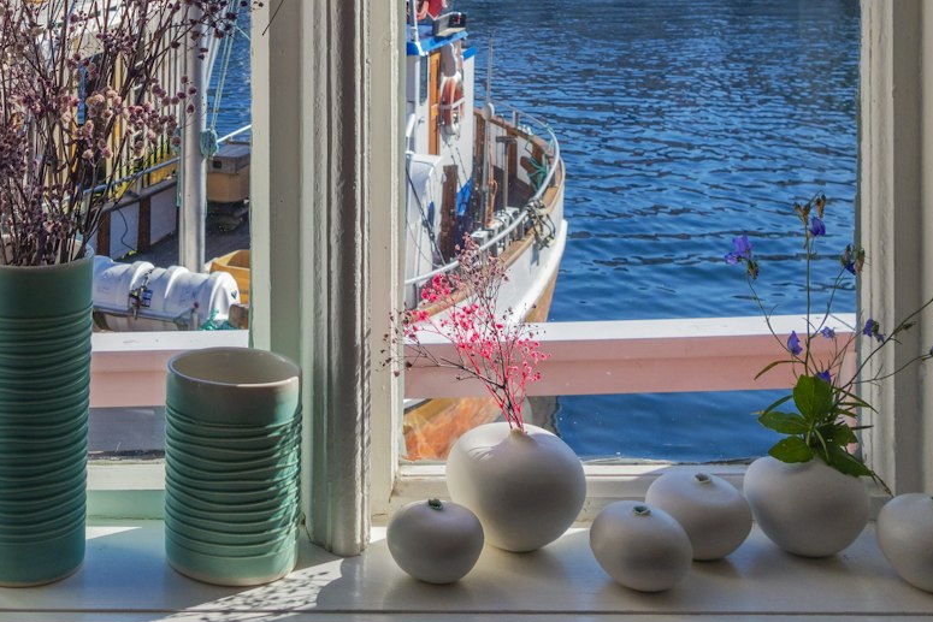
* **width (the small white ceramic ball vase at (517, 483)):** 0.11 m
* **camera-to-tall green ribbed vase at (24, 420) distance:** 1.35 m
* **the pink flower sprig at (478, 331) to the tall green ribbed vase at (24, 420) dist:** 0.38 m
